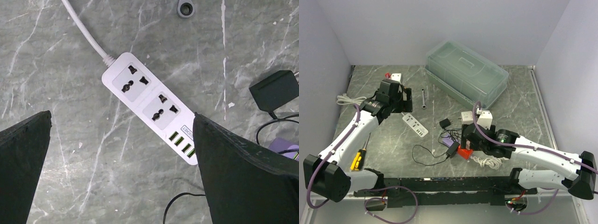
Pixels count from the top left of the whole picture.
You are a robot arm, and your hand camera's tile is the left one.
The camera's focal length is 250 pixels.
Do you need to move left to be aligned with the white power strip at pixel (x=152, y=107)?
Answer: No.
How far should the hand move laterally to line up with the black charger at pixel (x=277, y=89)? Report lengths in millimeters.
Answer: 185mm right.
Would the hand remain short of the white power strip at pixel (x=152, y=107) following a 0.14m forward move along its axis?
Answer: No.
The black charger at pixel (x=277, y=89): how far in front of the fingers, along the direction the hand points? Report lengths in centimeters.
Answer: Around 11.1cm.
